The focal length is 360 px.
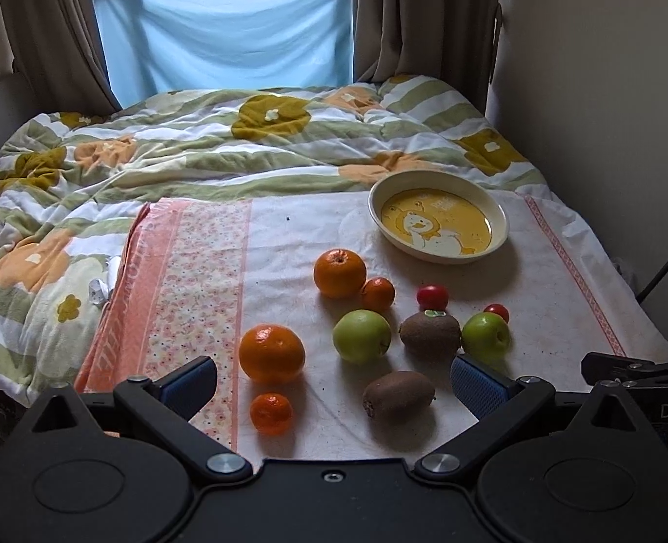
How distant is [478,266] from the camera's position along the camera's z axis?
1.492 feet

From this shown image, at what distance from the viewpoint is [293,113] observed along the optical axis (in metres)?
1.057

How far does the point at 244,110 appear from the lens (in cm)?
111.3

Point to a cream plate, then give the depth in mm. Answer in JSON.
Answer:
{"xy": [498, 216], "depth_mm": 486}

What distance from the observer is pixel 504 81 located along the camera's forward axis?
1272 mm

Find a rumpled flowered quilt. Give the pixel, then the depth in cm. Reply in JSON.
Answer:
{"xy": [222, 152], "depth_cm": 97.2}

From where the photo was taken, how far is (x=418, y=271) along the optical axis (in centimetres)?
44.9

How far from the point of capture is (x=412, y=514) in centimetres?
4.9

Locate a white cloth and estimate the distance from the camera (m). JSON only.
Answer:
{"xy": [525, 307], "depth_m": 0.408}

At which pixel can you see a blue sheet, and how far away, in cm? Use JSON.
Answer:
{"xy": [226, 35], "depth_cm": 132.5}

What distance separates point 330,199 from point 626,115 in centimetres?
89.9

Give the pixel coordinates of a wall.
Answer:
[632, 83]

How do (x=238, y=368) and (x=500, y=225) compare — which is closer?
(x=238, y=368)

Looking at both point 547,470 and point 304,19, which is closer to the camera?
point 547,470

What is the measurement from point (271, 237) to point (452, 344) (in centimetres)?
27.8

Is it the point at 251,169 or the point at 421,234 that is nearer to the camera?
the point at 421,234

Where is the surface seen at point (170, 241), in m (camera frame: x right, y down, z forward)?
(-0.234, -0.043, 0.484)

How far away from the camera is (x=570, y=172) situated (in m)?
1.004

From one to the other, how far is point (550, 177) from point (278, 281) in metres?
1.143

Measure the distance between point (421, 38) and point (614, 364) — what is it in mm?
1417

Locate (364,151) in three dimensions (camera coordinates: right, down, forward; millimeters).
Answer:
(84, -335, 975)

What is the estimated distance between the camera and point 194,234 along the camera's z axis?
0.494 meters
